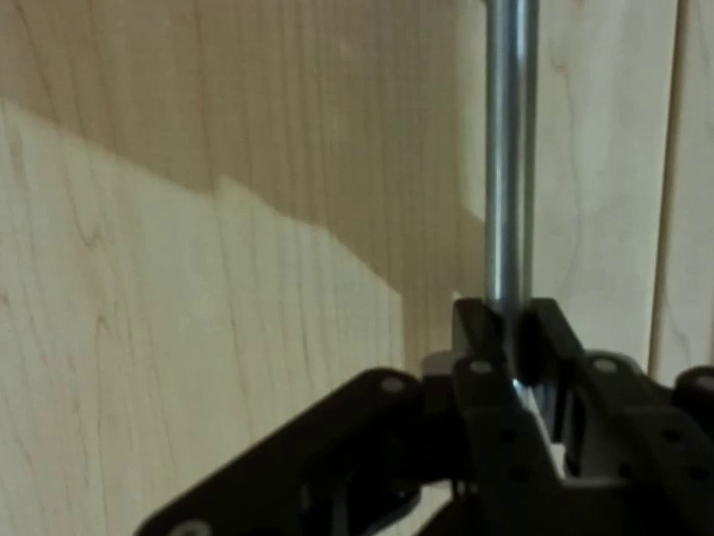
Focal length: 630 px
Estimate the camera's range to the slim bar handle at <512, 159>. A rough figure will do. About 149 mm
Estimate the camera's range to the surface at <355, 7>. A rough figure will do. About 174 mm
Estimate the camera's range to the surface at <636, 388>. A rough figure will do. About 117 mm
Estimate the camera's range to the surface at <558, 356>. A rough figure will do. About 140 mm
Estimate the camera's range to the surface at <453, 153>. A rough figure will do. About 180 mm
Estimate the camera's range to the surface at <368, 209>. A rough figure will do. About 187 mm
